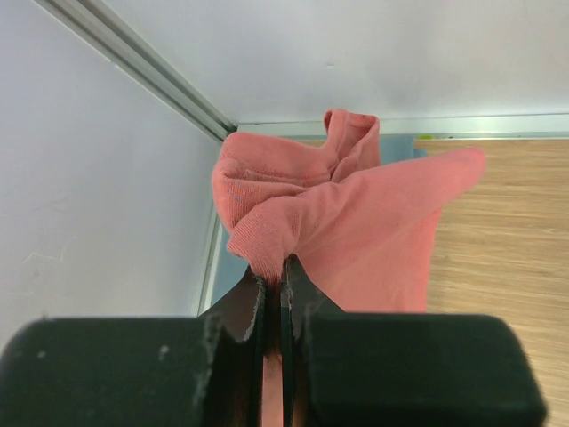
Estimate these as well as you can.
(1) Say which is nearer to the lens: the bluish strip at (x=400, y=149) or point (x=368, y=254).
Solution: Point (x=368, y=254).
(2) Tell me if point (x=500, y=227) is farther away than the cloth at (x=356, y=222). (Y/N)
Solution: Y.
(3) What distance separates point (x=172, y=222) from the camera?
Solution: 48.7 cm.
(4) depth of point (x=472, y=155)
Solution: 23.0 cm.
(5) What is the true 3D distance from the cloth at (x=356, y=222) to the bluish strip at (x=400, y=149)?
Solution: 27.7 cm.
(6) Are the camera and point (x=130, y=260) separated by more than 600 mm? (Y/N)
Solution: N.
